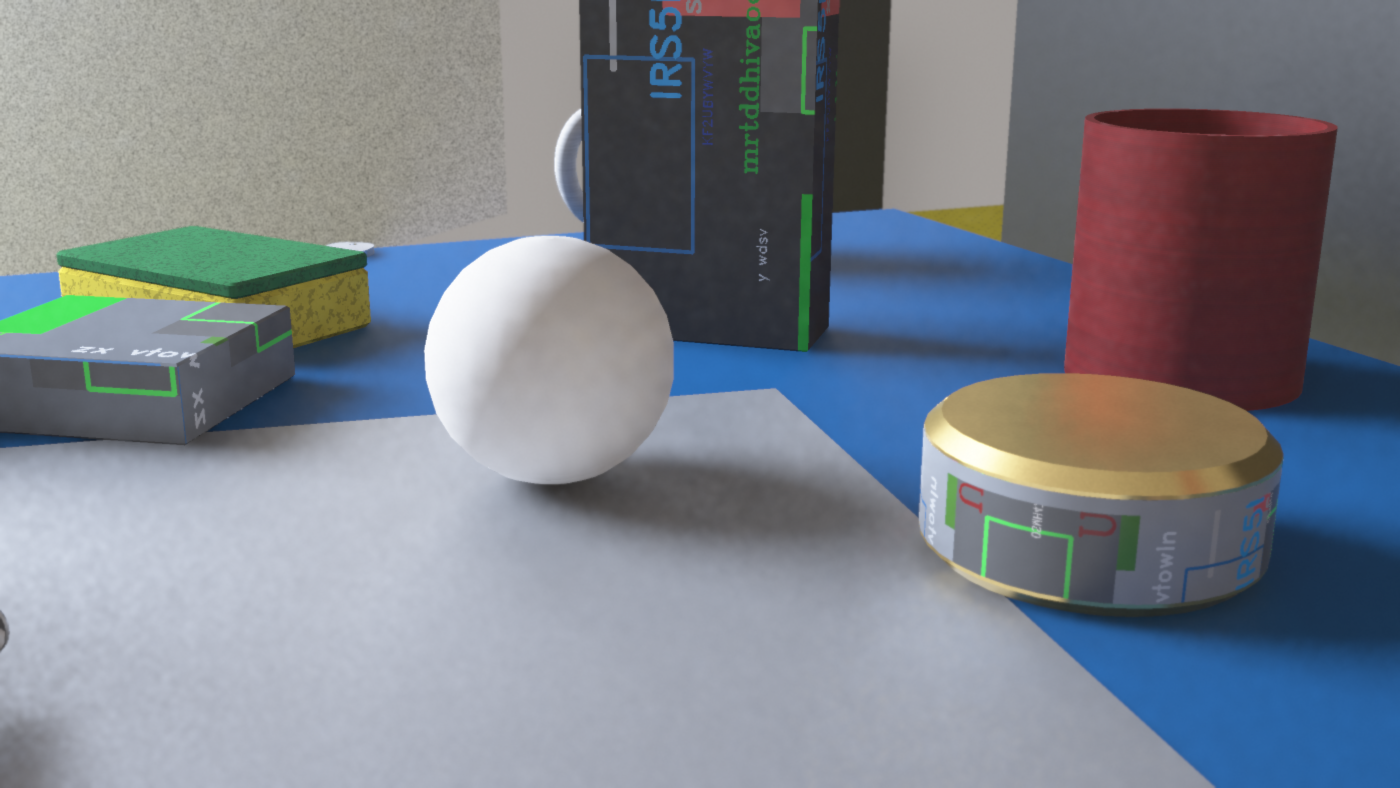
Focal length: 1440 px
Q: Determine whether the ball seen at (549, 360) is positioned at a distance of less than 200 mm from the camera. True or false?
A: False.
Q: Please tell me whether the sponge seen at (229, 275) or the spot at (939, 241) is farther from the camera.
A: The spot at (939, 241).
Q: From the camera's point of view, how much farther is the mug seen at (1199, 249) than the spot at (185, 771)?
A: Approx. 195 mm.
Q: The sponge seen at (229, 275) from the box seen at (138, 366), distance?
A: Approx. 101 mm.
Q: Estimate the distance from the camera to the box seen at (138, 366).
A: Approx. 429 mm.
Q: Tell me the depth offset from the spot at (186, 388) to the spot at (45, 104).
A: Approx. 3152 mm.
Q: Does the spot at (265, 476) sit beyond the 300 mm mark from the camera? True or false?
A: True.
Q: quick check: the spot at (1162, 437) or the spot at (378, 434) closer to cam?
A: The spot at (1162, 437).
